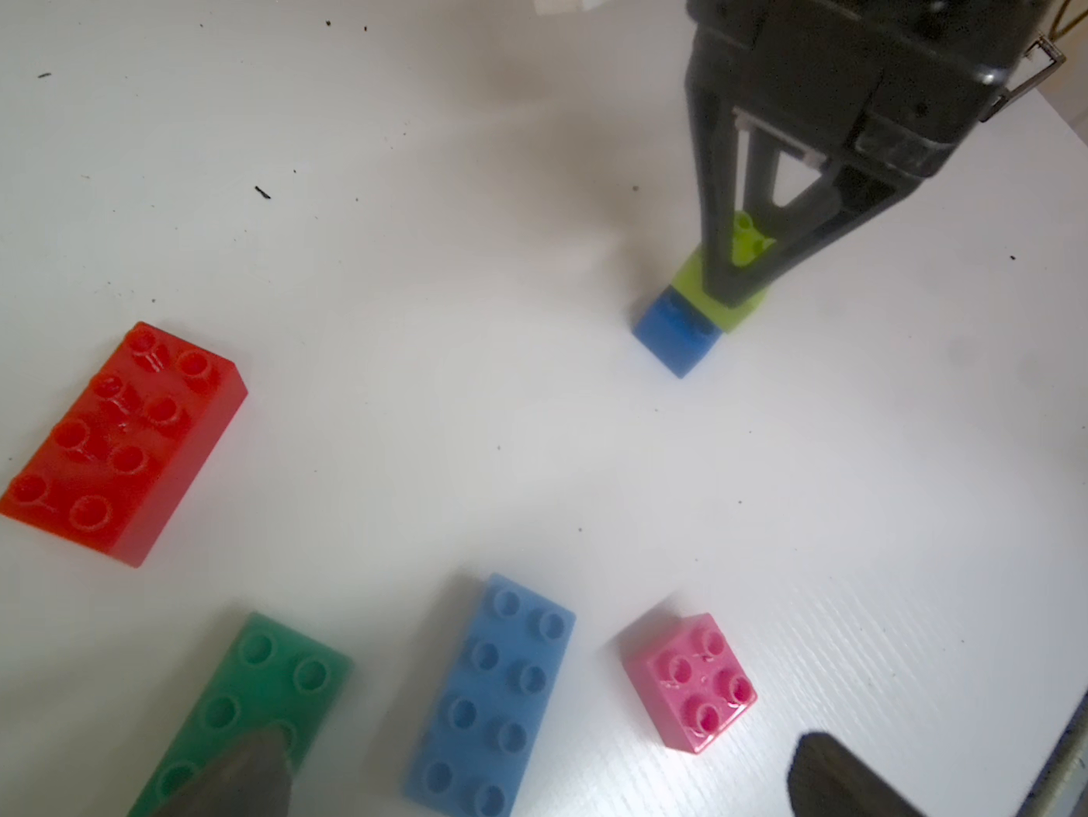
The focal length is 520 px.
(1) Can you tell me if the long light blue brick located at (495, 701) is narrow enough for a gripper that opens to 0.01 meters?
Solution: nope
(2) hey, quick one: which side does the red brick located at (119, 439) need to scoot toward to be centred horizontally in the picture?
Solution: right
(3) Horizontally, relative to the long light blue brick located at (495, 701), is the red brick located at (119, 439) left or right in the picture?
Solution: left
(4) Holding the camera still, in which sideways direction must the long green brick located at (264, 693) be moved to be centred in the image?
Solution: right
